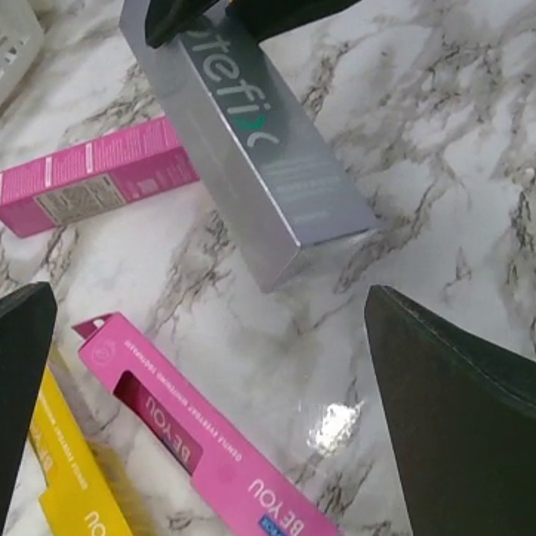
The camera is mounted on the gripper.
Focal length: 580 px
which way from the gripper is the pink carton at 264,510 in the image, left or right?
right
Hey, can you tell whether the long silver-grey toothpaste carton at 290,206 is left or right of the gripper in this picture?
right
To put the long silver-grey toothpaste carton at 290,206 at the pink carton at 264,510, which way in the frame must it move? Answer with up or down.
down
